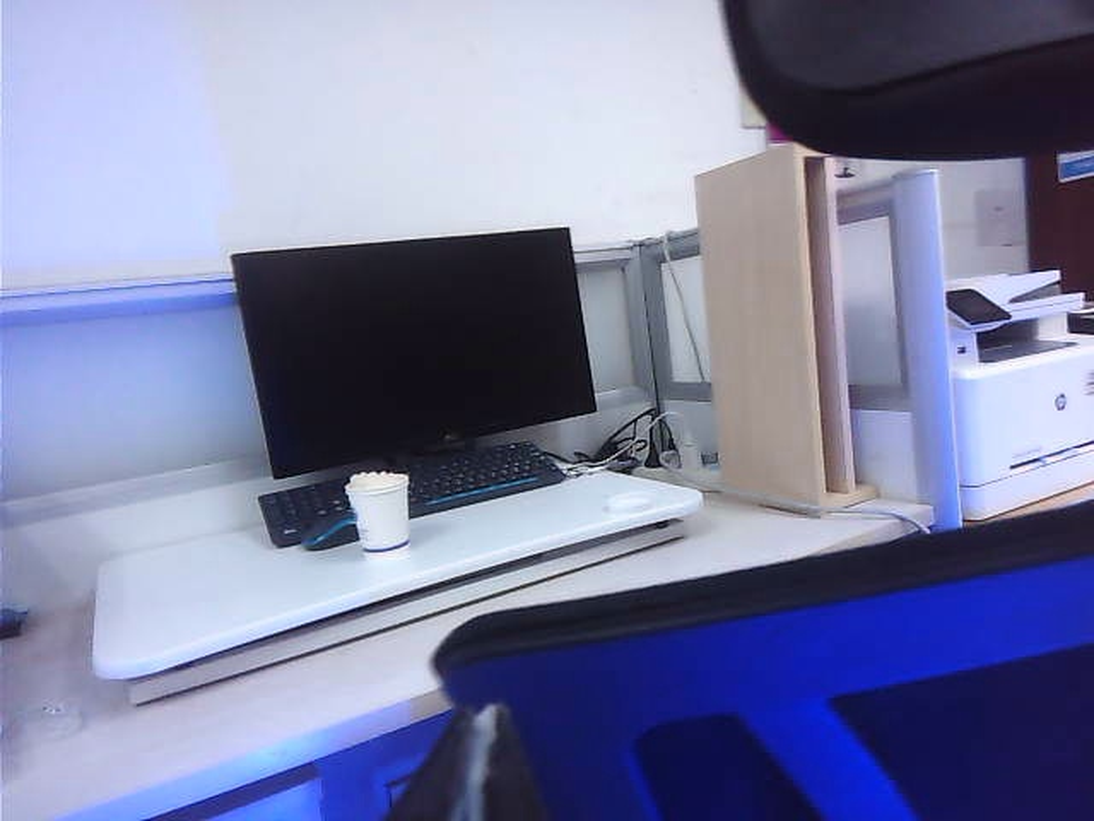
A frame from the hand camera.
Tell me: the screen at (419, 342) or the paper cup at (380, 510), which is nearer the camera? Return JSON.
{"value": "paper cup"}
how long is the paper cup at (380, 510) actually, not in the image
(in inches) Return JSON.
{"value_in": 3.6}
distance camera the white board at (224, 590)
(in inches) Return JSON.
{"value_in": 33.9}
Judging by the image, how wide do you think the screen at (419, 342) is in inches? Return JSON.
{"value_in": 12.5}
Check whether the paper cup at (380, 510) measures more than 4 in from side to side. Return JSON.
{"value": false}
Guess how far the white printer at (1024, 419) is from the lens. (in inches) Return JSON.
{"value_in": 42.0}
